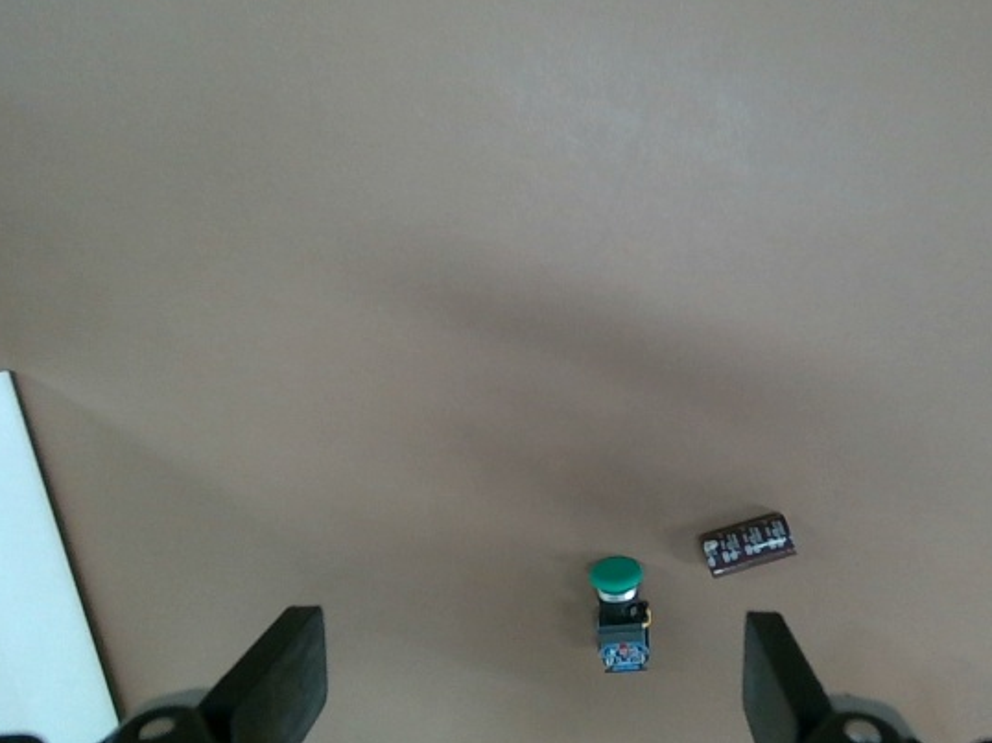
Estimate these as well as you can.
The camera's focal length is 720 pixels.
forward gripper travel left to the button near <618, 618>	33 cm
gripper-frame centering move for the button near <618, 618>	4 cm to the right / 16 cm down
